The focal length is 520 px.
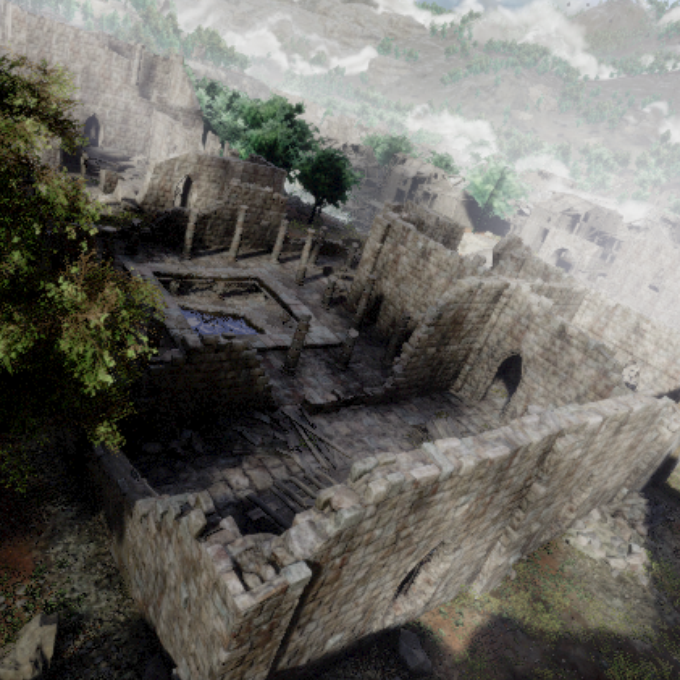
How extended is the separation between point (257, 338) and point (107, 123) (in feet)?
150

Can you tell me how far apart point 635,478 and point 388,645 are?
45.7 feet

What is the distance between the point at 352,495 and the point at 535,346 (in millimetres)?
18841

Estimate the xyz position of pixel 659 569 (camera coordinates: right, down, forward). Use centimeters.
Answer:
(1262, 902, 2009)

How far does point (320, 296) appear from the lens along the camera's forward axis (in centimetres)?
3616

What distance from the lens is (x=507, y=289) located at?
26632mm

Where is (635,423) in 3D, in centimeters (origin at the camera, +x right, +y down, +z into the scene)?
(1062, 299, 1828)

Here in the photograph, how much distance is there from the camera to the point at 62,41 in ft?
173

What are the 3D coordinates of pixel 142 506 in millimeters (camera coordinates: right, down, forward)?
(-4954, 4176, 13188)

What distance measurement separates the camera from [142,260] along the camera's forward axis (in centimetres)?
3231

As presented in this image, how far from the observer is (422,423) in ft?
80.4

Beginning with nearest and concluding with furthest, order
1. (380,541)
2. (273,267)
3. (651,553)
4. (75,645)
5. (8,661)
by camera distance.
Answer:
(380,541)
(8,661)
(75,645)
(651,553)
(273,267)

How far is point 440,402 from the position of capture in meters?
27.8

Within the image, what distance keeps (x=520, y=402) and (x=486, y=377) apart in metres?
2.33

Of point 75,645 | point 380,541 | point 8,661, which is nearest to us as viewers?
point 380,541

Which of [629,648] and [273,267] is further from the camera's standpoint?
[273,267]

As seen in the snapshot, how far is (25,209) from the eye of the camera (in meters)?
9.76

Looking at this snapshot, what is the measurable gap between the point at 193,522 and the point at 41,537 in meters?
7.54

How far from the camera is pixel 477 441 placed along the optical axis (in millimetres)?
12250

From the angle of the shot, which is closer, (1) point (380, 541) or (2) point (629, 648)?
(1) point (380, 541)

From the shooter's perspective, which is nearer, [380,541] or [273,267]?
[380,541]

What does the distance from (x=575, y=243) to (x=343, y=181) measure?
37.7 meters

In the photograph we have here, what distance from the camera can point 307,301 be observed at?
114 feet
